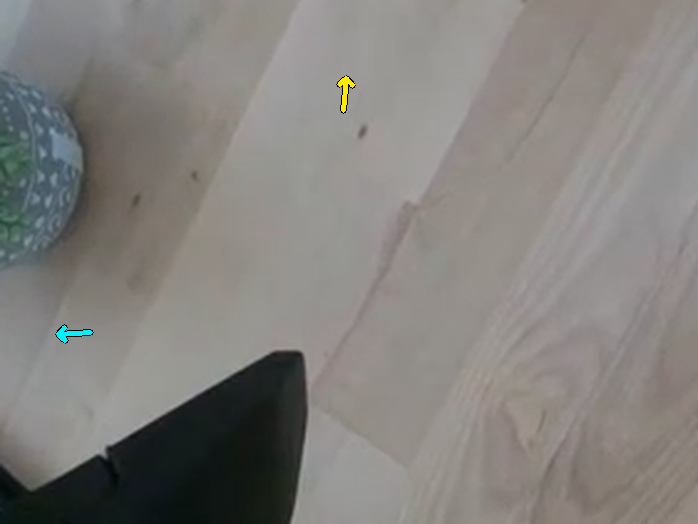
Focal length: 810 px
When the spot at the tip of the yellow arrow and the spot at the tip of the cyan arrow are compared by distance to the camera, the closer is the spot at the tip of the yellow arrow.
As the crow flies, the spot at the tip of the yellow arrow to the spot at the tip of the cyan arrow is 19 centimetres.
